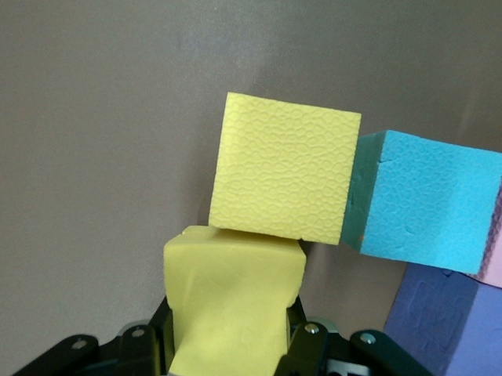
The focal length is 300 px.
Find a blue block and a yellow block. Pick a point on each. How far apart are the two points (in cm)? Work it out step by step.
Blue block: at (420, 203), depth ≈ 13.2 cm
Yellow block: at (234, 281), depth ≈ 12.5 cm
Difference in the image plane ≈ 8.7 cm
Depth difference = 13.2 - 12.5 = 0.7 cm
Straight-line distance = √(difference in the image plane² + depth difference²) = √(8.7² + 0.7²) = 8.7 cm
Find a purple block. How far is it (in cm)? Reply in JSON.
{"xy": [445, 317], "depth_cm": 15.4}
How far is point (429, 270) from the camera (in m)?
0.17
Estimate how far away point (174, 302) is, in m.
0.13
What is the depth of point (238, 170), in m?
0.13
